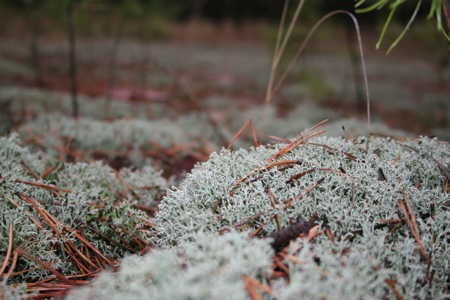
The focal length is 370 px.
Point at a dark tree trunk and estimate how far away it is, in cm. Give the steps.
Position in the image: (72, 59)
Edge pixels: (70, 3), (75, 116)
Apparent size = √((75 - 70)² + (116 - 3)²) = 113 px
Actual size ≈ 18.7 cm
Depth = focal length × actual size / apparent size = 370 × 18.7 / 113 = 61.2 cm
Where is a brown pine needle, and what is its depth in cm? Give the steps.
Position in the image: (413, 230)
Edge pixels: (398, 199), (427, 261)
Apparent size = √((427 - 398)² + (261 - 199)²) = 68 px
Actual size ≈ 4.1 cm
Depth = focal length × actual size / apparent size = 370 × 4.1 / 68 = 22.3 cm
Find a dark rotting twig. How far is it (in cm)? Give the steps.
Position in the image: (290, 233)
Edge pixels: (270, 244), (315, 221)
Apparent size = √((315 - 270)² + (244 - 221)²) = 51 px
Actual size ≈ 2.9 cm
Depth = focal length × actual size / apparent size = 370 × 2.9 / 51 = 21.0 cm
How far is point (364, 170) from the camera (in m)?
0.258
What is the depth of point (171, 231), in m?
0.244
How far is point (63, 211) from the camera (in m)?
0.282
